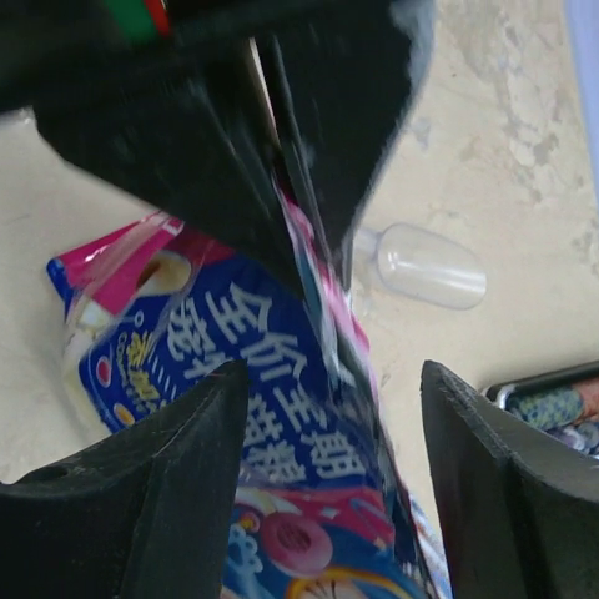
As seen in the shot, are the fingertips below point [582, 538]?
No.
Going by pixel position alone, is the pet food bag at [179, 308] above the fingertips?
Yes.
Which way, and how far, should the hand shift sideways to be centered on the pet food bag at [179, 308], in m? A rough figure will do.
From here, 0.05m to the left.
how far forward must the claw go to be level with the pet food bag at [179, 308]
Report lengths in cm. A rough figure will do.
That'd be 5cm.
